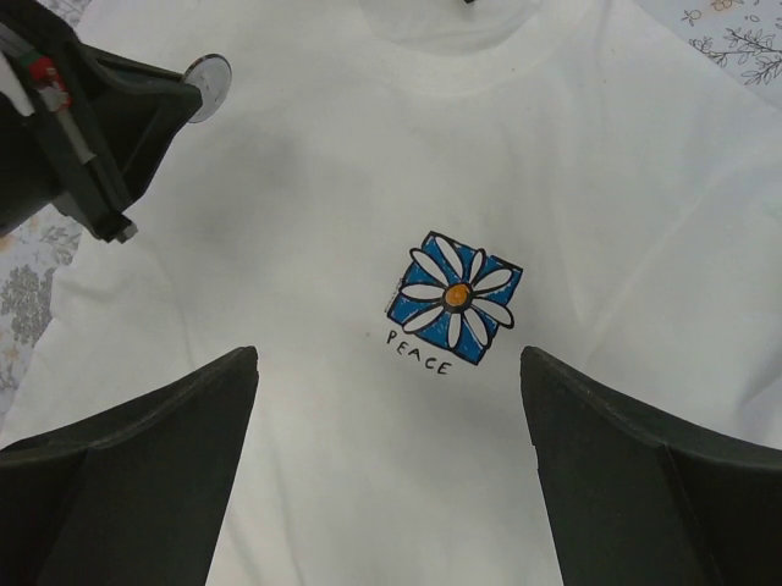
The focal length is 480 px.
(1) Is the white T-shirt at pixel (348, 225) less than 0.087 m from the gripper's fingertips?
Solution: no
